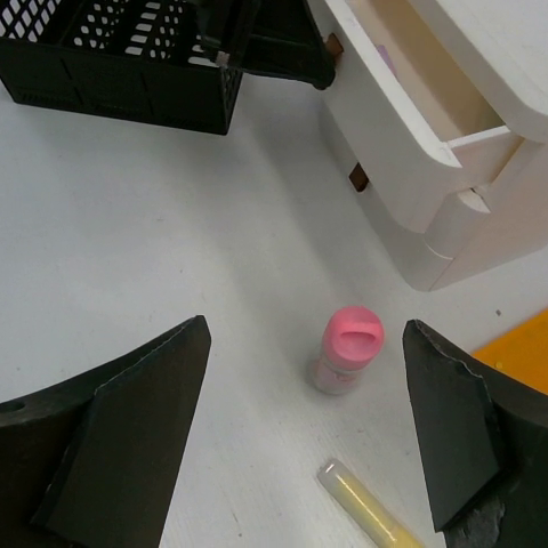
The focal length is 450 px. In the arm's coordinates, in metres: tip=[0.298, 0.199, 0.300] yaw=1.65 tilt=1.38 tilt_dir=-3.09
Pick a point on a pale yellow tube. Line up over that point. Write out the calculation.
Pale yellow tube: pixel (364, 508)
Where the gripper would land: (275, 448)
Error right in the picture: about 0.077 m
Error up in the picture: about -0.047 m
Picture right, in the arm's axes = (cos(yaw), sin(yaw)) = (cos(1.65), sin(1.65)) = (-0.079, 0.997)
Picture up, in the arm's axes = (-sin(yaw), cos(yaw)) = (-0.997, -0.079)
Move = error right * picture right + error up * picture up = 0.077 * (-0.079, 0.997) + (-0.047) * (-0.997, -0.079) = (0.041, 0.080) m
Target = tip + move = (0.298, 0.199) + (0.041, 0.080) = (0.339, 0.279) m
Distance to move = sqrt(0.041^2 + 0.080^2) = 0.090 m
Lined up before the move (within 0.02 m)? 0.090 >= 0.02, so no
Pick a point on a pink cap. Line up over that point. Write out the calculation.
Pink cap: pixel (347, 348)
Where the gripper would land: (275, 448)
Error right in the picture: about 0.043 m
Error up in the picture: about 0.051 m
Picture right, in the arm's axes = (cos(yaw), sin(yaw)) = (cos(1.65), sin(1.65)) = (-0.079, 0.997)
Picture up, in the arm's axes = (-sin(yaw), cos(yaw)) = (-0.997, -0.079)
Move = error right * picture right + error up * picture up = 0.043 * (-0.079, 0.997) + 0.051 * (-0.997, -0.079) = (-0.054, 0.039) m
Target = tip + move = (0.298, 0.199) + (-0.054, 0.039) = (0.244, 0.238) m
Distance to move = sqrt((-0.054)^2 + 0.039^2) = 0.067 m
Lined up before the move (within 0.02 m)? 0.067 >= 0.02, so no
